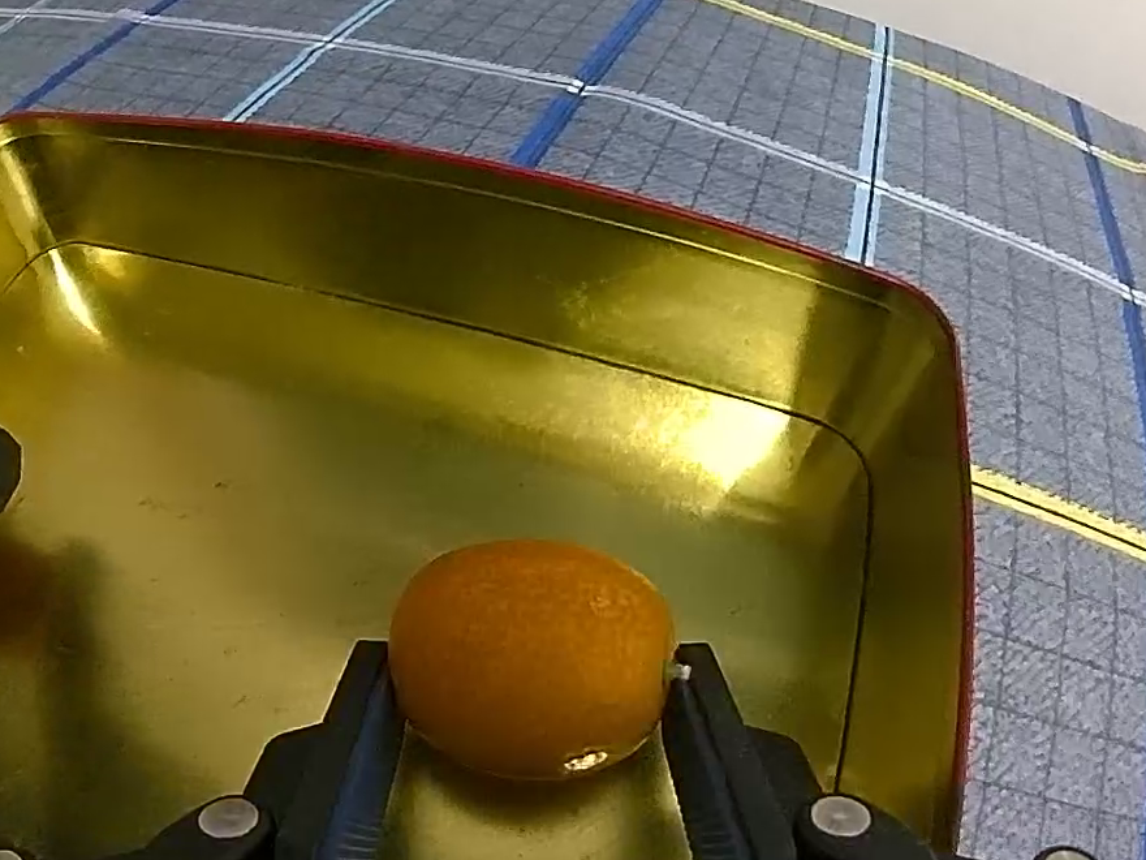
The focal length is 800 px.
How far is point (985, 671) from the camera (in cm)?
14.6
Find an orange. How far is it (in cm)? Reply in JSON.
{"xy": [531, 654], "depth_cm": 10.2}
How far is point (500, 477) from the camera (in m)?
0.166
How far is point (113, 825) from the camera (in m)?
0.121
